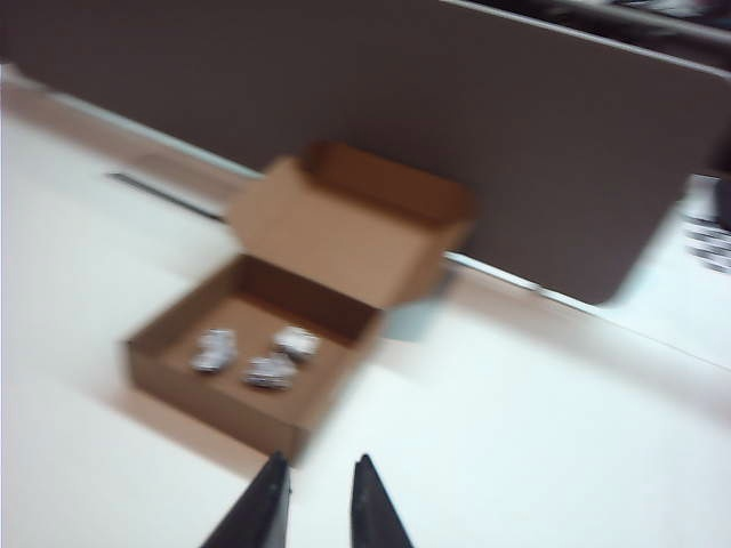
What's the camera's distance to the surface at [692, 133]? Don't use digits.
five hundred sixty-eight millimetres
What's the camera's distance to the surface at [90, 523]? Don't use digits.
four hundred twenty-eight millimetres
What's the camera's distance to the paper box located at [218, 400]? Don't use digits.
four hundred eighty-three millimetres
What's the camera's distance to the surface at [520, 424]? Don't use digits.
five hundred seventy-eight millimetres
